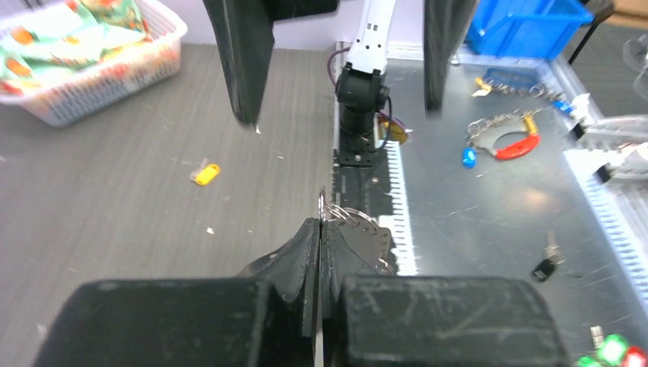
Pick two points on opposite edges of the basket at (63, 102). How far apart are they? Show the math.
True size ≈ 32.3 cm
Edges: (39, 118), (181, 19)
Size in the image = √((181 - 39)² + (118 - 19)²) = 173 px
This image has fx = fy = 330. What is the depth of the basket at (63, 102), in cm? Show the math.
Distance = focal length · true size / size in the image = 330 · 32.3 / 173 = 61.6 cm
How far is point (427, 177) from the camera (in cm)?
60.3
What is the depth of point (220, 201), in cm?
55.4
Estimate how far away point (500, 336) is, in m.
0.03
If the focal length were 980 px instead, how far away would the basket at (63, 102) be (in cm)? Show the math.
Distance = focal length · true size / size in the image = 980 · 32.3 / 173 = 183.0 cm
